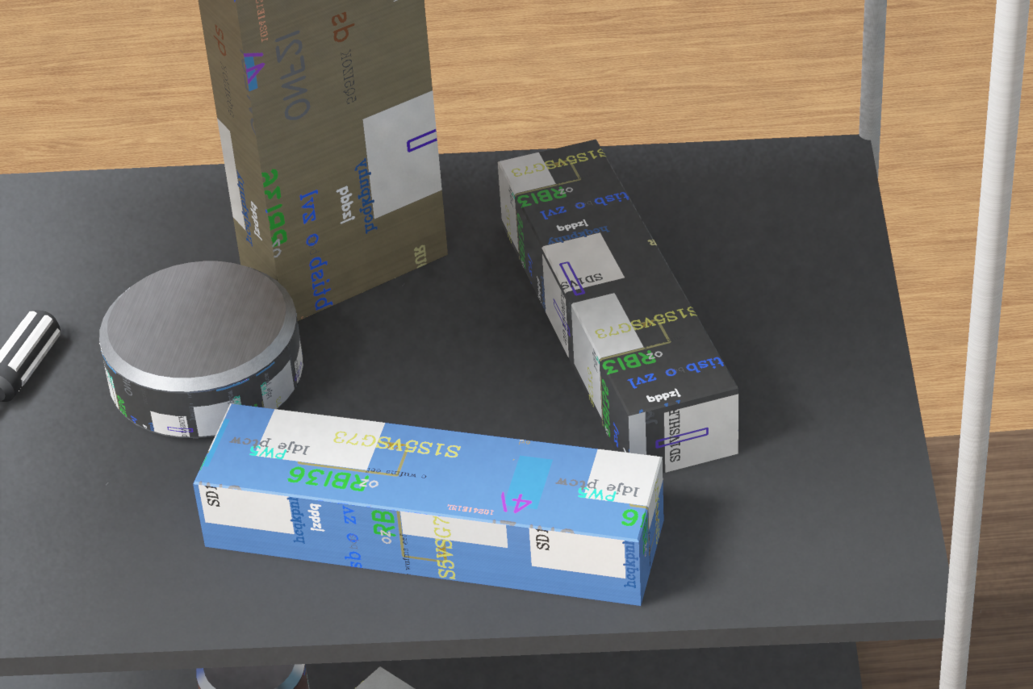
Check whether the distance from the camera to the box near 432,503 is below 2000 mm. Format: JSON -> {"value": true}
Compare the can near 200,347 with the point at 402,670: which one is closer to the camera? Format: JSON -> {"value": "can near 200,347"}
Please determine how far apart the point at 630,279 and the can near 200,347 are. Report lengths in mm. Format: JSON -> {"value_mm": 186}
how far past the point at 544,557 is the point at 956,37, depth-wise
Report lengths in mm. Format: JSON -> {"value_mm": 2420}
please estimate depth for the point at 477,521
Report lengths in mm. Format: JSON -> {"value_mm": 999}
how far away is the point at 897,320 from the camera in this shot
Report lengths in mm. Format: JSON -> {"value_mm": 1129}
